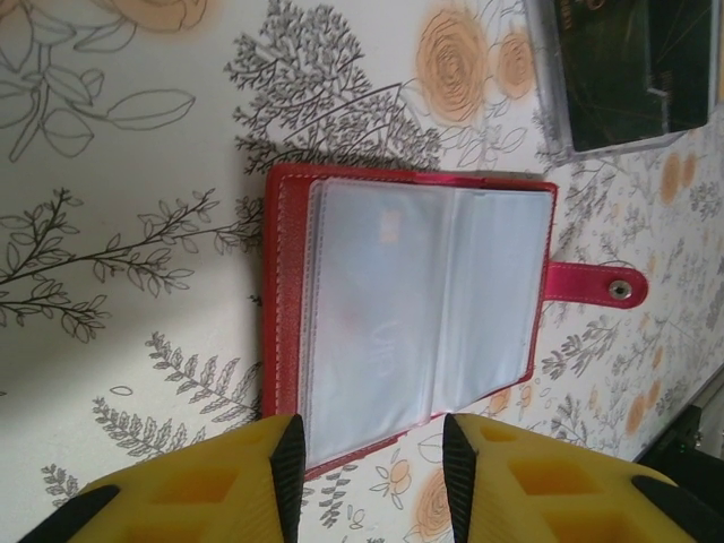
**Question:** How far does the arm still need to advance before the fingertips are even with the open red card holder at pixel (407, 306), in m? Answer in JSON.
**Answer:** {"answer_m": 0.068}

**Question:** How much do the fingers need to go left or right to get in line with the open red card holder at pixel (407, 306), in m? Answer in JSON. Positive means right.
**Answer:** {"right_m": 0.013}

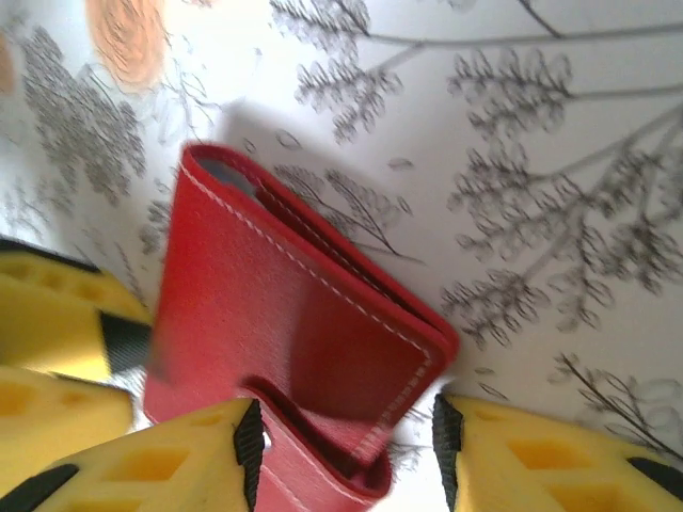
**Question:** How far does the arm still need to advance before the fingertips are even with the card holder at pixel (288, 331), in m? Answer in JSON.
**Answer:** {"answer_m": 0.006}

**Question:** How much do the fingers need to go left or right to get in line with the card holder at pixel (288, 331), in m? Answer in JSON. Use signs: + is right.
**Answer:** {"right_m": -0.013}

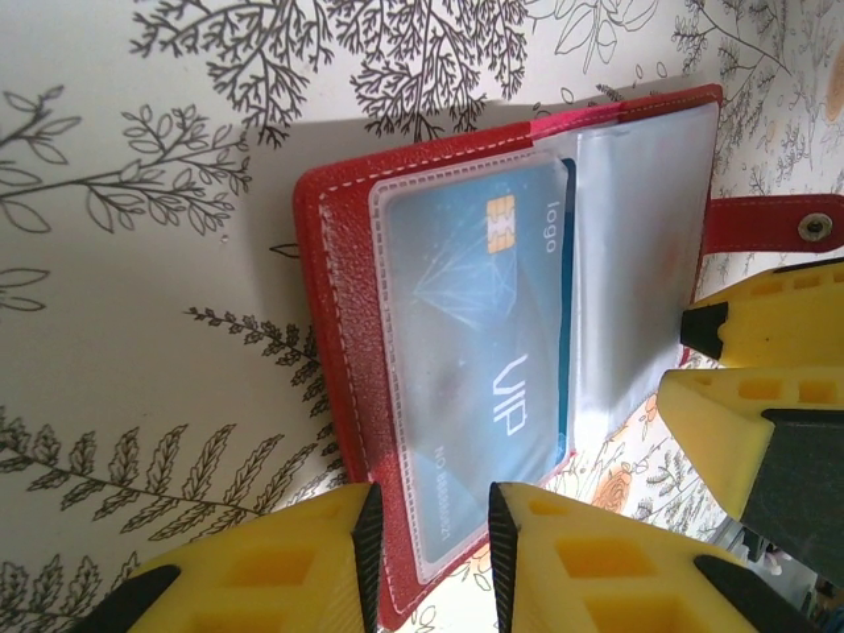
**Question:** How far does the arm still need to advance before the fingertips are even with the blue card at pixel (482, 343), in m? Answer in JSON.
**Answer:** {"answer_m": 0.027}

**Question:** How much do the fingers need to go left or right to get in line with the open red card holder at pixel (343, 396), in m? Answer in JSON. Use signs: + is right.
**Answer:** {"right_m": -0.016}

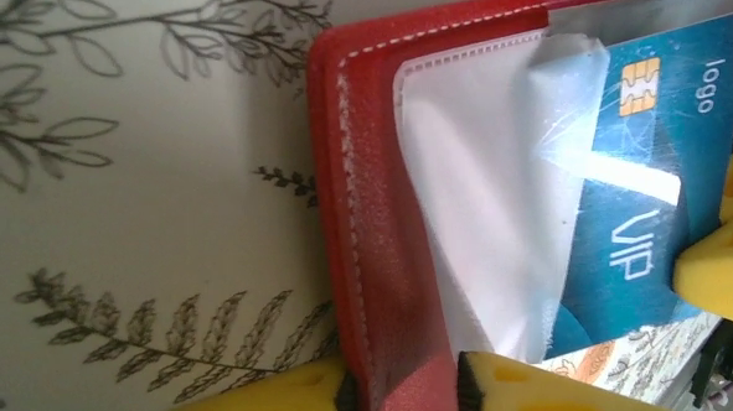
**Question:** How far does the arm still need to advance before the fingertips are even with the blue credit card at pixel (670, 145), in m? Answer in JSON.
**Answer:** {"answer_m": 0.034}

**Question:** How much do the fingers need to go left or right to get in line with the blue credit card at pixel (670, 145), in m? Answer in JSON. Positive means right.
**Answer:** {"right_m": 0.059}

